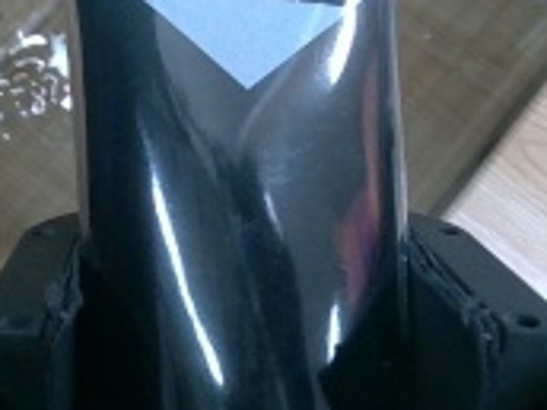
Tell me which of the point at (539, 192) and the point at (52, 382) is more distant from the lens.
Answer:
The point at (539, 192).
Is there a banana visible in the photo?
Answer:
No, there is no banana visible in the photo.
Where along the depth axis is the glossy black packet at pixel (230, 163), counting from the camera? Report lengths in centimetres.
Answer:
7.6 centimetres.
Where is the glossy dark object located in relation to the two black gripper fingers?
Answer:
The glossy dark object is between the two black gripper fingers.
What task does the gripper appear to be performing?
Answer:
The gripper appears to be grasping or handling a shiny black item.
